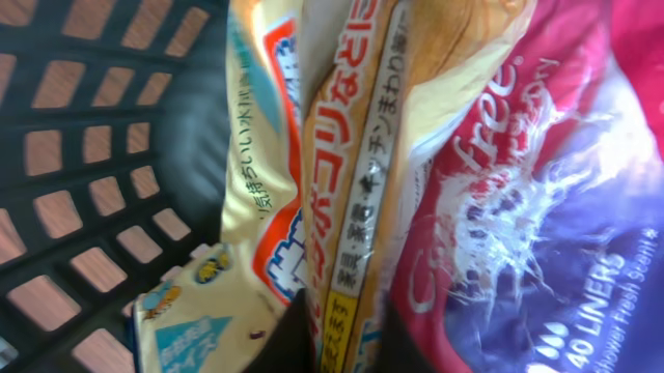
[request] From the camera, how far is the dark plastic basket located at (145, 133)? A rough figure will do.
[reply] 183 millimetres
